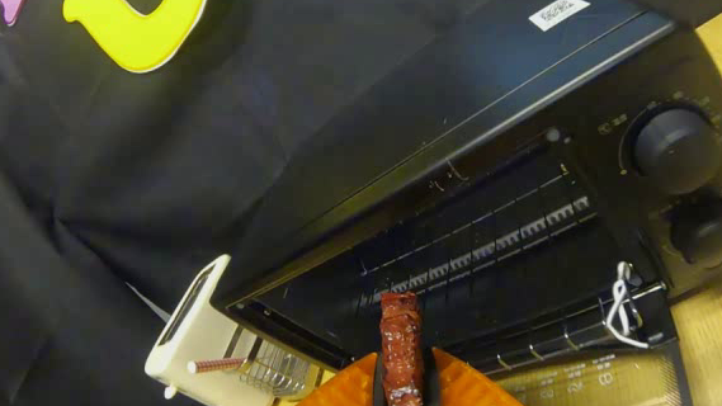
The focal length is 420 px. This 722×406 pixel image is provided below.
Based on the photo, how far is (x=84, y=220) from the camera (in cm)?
74.6

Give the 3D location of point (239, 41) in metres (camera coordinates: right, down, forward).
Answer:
(-0.170, -0.245, 0.501)

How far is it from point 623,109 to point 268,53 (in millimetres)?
480

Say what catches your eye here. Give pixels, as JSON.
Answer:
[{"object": "oven", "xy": [496, 202]}]

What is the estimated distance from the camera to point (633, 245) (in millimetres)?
162

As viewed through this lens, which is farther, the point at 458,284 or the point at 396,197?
the point at 458,284

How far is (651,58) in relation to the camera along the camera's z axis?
10.0 cm

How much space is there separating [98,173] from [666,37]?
0.86 m

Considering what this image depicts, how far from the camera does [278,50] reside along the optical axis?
497 millimetres

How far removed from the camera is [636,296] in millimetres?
184

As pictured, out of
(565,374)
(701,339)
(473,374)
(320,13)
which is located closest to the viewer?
(473,374)

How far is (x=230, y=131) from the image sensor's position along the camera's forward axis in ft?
1.92

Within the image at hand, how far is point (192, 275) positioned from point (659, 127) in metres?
0.85

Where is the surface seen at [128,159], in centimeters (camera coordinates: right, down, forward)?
(-42.6, -8.4, 65.9)

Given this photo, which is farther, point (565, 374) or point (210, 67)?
point (210, 67)

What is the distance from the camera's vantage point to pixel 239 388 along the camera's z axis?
17.01 inches

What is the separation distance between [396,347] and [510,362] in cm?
13.6

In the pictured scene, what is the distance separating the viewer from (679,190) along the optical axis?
0.12 meters
